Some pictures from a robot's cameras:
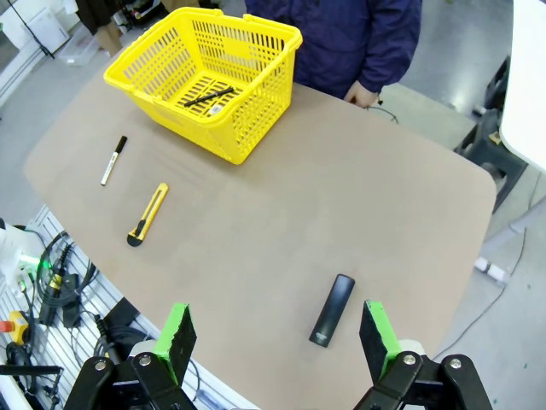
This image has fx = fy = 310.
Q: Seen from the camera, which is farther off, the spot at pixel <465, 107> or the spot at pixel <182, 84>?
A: The spot at pixel <465, 107>.
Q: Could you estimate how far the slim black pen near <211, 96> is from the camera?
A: Approx. 69.0 cm.
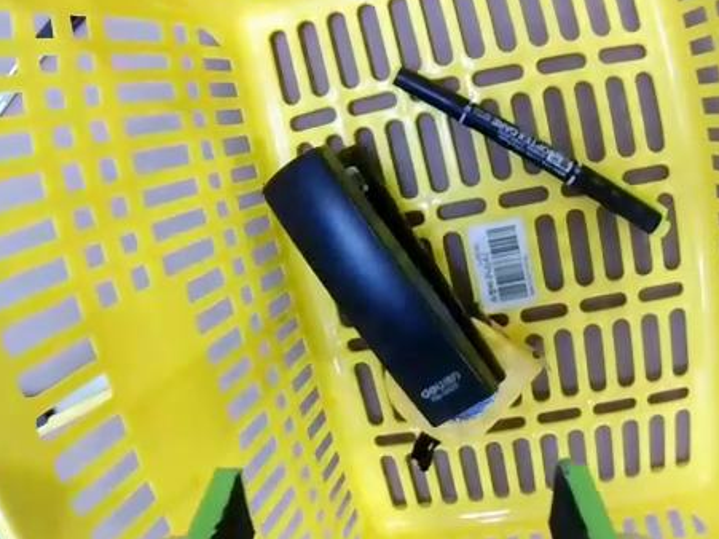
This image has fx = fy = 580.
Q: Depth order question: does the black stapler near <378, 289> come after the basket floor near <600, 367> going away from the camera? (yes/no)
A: No.
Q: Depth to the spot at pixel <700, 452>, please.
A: Approx. 24.9 cm.
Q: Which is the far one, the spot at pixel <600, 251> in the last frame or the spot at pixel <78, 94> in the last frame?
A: The spot at pixel <600, 251> in the last frame.
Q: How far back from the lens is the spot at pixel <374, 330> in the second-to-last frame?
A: Approx. 11.5 cm.
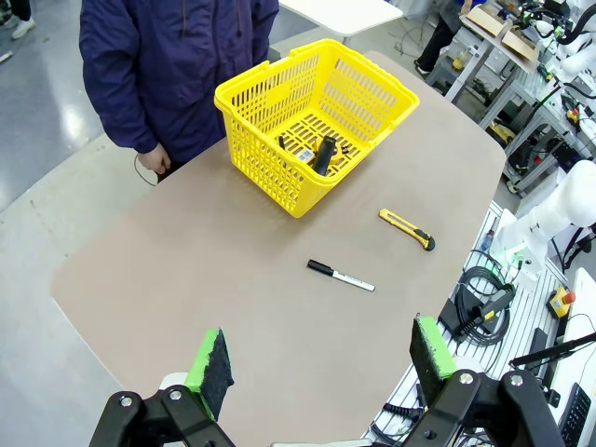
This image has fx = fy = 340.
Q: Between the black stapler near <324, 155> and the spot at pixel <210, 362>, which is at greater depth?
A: The black stapler near <324, 155>.
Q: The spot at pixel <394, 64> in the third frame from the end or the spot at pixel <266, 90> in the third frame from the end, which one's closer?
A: The spot at pixel <266, 90> in the third frame from the end.
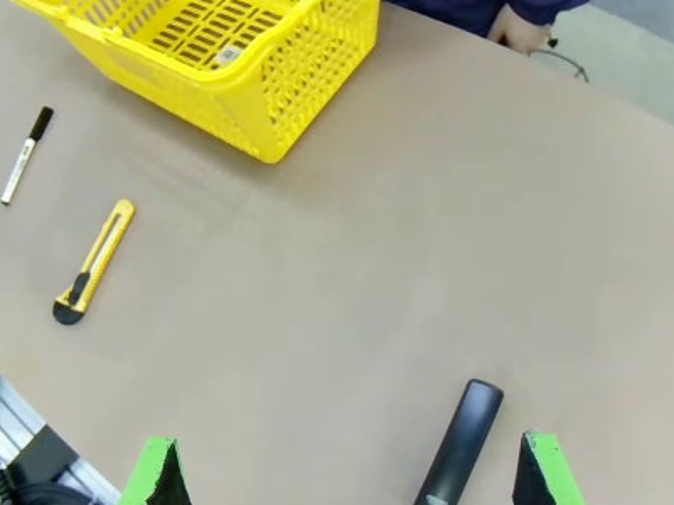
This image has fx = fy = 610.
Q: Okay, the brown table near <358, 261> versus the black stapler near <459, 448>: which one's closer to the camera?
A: The black stapler.
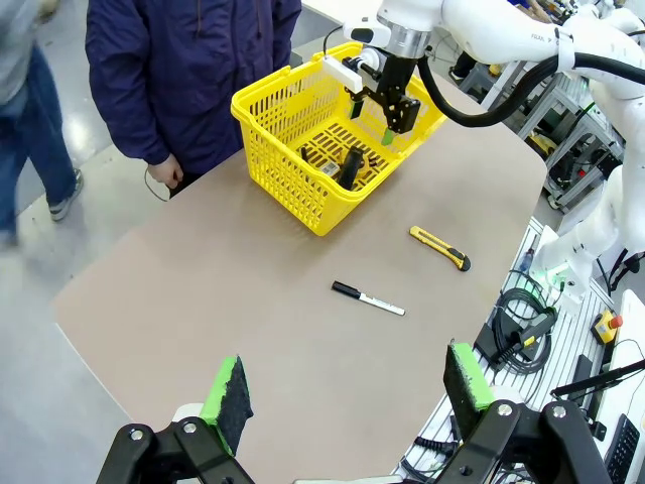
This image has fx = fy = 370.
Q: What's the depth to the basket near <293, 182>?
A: Approx. 56.5 cm.
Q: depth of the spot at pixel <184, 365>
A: Approx. 50.8 cm.
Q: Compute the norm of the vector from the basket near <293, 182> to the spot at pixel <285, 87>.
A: Approx. 17.8 cm.
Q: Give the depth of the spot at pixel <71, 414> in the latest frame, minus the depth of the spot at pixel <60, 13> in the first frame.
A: -140.7 cm.
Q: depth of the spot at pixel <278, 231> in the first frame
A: Approx. 55.0 cm.
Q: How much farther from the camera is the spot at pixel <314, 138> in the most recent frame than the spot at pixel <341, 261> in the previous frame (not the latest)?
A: 20.4 cm.
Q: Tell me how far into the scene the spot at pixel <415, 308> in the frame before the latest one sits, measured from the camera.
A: Approx. 53.5 cm.
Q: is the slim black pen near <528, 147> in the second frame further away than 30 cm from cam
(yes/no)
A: No.
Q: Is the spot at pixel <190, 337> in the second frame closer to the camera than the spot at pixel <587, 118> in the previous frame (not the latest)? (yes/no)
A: Yes.
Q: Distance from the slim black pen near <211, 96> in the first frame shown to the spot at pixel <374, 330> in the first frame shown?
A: Approx. 68.7 cm.
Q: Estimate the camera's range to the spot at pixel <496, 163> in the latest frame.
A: Approx. 89.7 cm.
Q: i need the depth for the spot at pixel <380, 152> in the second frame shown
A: Approx. 25.0 cm.
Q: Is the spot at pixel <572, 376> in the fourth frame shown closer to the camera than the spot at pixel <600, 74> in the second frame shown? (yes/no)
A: No.
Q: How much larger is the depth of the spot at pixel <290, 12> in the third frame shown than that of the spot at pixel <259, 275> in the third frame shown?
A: Approx. 202.9 cm.
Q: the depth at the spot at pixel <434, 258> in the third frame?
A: Approx. 69.8 cm.
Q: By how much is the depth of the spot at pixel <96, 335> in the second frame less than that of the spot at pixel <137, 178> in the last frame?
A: 147.8 cm.
